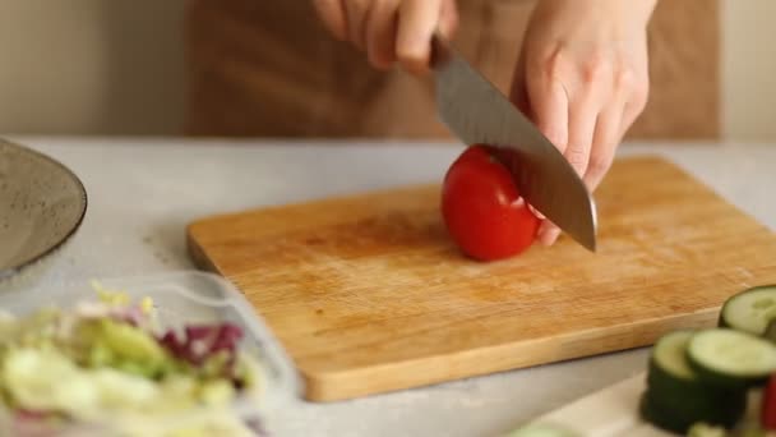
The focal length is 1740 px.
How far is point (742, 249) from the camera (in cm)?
112.8
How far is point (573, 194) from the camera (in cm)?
103.4
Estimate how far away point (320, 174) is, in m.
1.28
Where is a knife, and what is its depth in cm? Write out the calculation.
Position in the image: (512, 143)
Edge pixels: (433, 38), (594, 251)
Apparent span = √((594 - 433)² + (251 - 38)²) = 267 px
True span ≈ 16.5 cm
Distance = focal length × true span / apparent span = 1740 × 16.5 / 267 = 107.5 cm
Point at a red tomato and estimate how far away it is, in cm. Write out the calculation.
Position in the image: (485, 207)
Edge pixels: (461, 155), (509, 256)
Apparent span = √((509 - 461)² + (256 - 155)²) = 112 px
True span ≈ 7.0 cm
Distance = focal length × true span / apparent span = 1740 × 7.0 / 112 = 108.8 cm
